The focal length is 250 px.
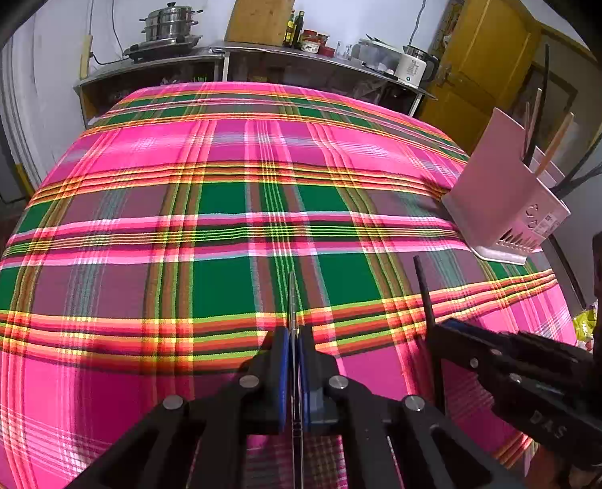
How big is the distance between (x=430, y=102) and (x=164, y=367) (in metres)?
1.689

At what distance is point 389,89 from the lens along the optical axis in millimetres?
1336

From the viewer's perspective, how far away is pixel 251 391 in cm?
7.1

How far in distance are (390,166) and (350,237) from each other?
149 millimetres

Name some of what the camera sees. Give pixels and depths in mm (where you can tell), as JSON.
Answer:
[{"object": "thin metal chopstick", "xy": [292, 298], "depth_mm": 137}, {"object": "yellow door", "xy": [477, 71]}, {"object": "counter", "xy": [217, 57]}, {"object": "steel pot", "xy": [169, 24]}, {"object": "pink utensil holder", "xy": [502, 206], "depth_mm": 180}, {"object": "plaid tablecloth", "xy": [226, 239], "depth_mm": 155}]

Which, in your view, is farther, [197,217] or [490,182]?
[490,182]

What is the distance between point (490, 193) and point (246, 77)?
4.631 ft

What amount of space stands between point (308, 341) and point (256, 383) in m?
0.033

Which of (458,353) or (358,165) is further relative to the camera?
(358,165)

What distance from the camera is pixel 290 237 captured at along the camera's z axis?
0.167 meters

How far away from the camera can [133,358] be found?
3.74 inches

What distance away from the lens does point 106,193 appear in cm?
15.8

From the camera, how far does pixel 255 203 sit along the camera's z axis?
0.183 metres

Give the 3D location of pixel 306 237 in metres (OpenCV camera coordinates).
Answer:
(0.004, -0.005, 0.171)

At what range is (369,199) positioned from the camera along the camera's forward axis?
218 mm

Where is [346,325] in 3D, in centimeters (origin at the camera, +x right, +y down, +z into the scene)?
(2.7, 4.7, 13.6)

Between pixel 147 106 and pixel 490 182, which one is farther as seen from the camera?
pixel 147 106

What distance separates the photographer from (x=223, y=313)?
0.124 meters
